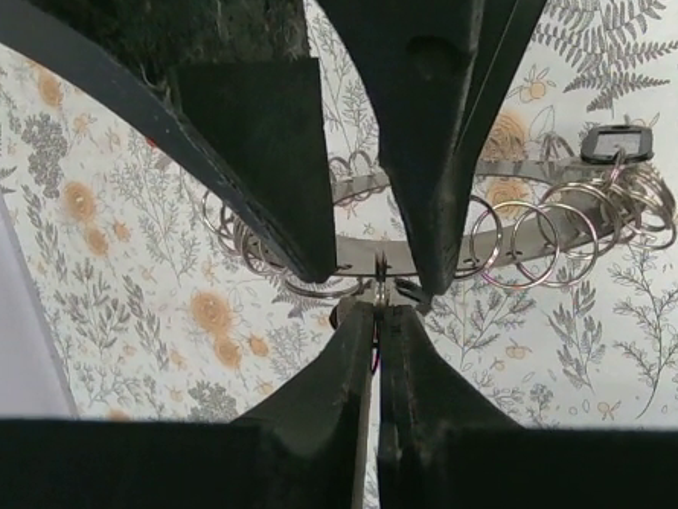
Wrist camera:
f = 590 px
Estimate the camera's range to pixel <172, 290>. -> About 58cm
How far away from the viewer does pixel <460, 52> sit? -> About 7cm
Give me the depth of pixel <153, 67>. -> About 9cm
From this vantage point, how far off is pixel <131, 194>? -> About 56cm
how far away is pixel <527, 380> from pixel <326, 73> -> About 28cm
